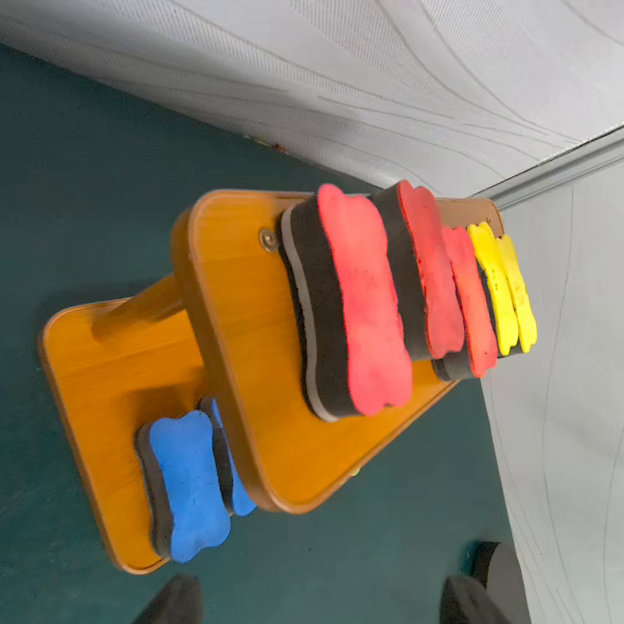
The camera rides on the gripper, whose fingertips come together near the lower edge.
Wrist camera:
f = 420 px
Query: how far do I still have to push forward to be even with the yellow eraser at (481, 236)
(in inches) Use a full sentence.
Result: The axial distance from the jaws to the yellow eraser at (481, 236) is 7in.
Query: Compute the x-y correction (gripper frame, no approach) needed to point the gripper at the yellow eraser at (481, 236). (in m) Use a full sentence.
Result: The in-plane displacement from the gripper axis to the yellow eraser at (481, 236) amounts to 0.09m right and 0.04m up.
